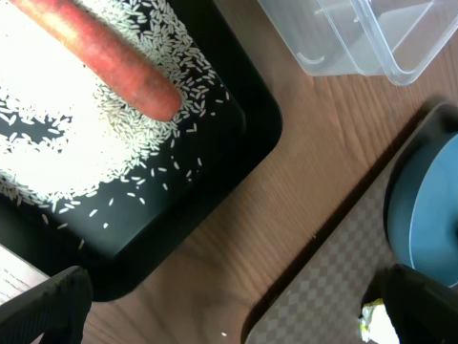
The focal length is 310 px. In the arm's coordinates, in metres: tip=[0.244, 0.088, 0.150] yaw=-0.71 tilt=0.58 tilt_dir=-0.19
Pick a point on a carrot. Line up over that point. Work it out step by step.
Carrot: pixel (124, 70)
Spot straight below the gripper: (132, 183)
Gap right in the picture ~ -0.007 m
Gap up in the picture ~ 0.077 m
Picture right, in the arm's axes = (cos(yaw), sin(yaw)) = (cos(-0.71), sin(-0.71)) = (0.758, -0.652)
Picture up, in the arm's axes = (-sin(yaw), cos(yaw)) = (0.652, 0.758)
Move = gap right * picture right + gap up * picture up = -0.007 * (0.758, -0.652) + 0.077 * (0.652, 0.758) = (0.045, 0.063) m
New position = tip + move = (0.244, 0.088) + (0.045, 0.063) = (0.289, 0.151) m
Length of the move = sqrt(0.045**2 + 0.063**2) = 0.077 m
Already lined up (within 0.02 m)? 0.077 >= 0.02, so no
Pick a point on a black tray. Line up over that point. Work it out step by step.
Black tray: pixel (122, 253)
Spot straight below the gripper: (132, 183)
Gap right in the picture ~ -0.010 m
Gap up in the picture ~ -0.052 m
Picture right, in the arm's axes = (cos(yaw), sin(yaw)) = (cos(-0.71), sin(-0.71)) = (0.758, -0.652)
Picture up, in the arm's axes = (-sin(yaw), cos(yaw)) = (0.652, 0.758)
Move = gap right * picture right + gap up * picture up = -0.010 * (0.758, -0.652) + (-0.052) * (0.652, 0.758) = (-0.041, -0.033) m
New position = tip + move = (0.244, 0.088) + (-0.041, -0.033) = (0.203, 0.055) m
Length of the move = sqrt((-0.041)**2 + (-0.033)**2) = 0.053 m
Already lined up (within 0.02 m)? 0.053 >= 0.02, so no
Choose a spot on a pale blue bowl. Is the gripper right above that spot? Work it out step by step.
Pale blue bowl: pixel (447, 197)
Spot straight below the gripper: (132, 183)
Gap right in the picture ~ 0.413 m
Gap up in the picture ~ -0.058 m
Picture right, in the arm's axes = (cos(yaw), sin(yaw)) = (cos(-0.71), sin(-0.71)) = (0.758, -0.652)
Picture up, in the arm's axes = (-sin(yaw), cos(yaw)) = (0.652, 0.758)
Move = gap right * picture right + gap up * picture up = 0.413 * (0.758, -0.652) + (-0.058) * (0.652, 0.758) = (0.275, -0.313) m
New position = tip + move = (0.244, 0.088) + (0.275, -0.313) = (0.519, -0.225) m
Length of the move = sqrt(0.275**2 + (-0.313)**2) = 0.417 m
Lined up (within 0.02 m)? 0.417 >= 0.02, so no
